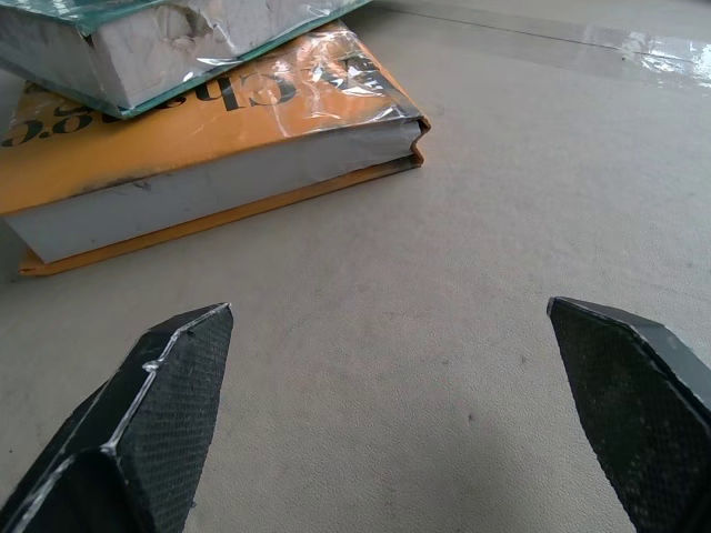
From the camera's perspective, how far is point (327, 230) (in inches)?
6.34

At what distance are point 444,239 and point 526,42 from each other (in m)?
0.159

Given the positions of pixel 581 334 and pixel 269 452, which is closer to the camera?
pixel 581 334

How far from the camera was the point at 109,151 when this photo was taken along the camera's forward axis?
162mm

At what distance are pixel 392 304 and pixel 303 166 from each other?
0.212ft

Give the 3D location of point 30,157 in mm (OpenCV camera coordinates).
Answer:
(-121, -42, 162)

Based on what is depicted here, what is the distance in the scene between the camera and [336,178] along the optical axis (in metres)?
0.174

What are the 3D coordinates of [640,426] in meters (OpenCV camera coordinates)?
(0.046, 0.025, 0.069)

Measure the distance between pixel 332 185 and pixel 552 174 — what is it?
0.085 metres

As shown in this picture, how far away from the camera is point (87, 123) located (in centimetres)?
17.5

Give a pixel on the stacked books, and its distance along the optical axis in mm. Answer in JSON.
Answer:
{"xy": [212, 146], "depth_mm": 159}

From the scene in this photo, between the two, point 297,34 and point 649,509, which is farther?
point 297,34

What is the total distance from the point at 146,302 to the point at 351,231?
0.075 meters

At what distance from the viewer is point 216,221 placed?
0.548ft

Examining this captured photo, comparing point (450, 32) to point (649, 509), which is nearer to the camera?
point (649, 509)

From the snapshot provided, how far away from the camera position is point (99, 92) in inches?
6.38

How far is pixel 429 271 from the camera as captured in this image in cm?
14.3

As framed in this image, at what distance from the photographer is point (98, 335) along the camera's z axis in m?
0.138
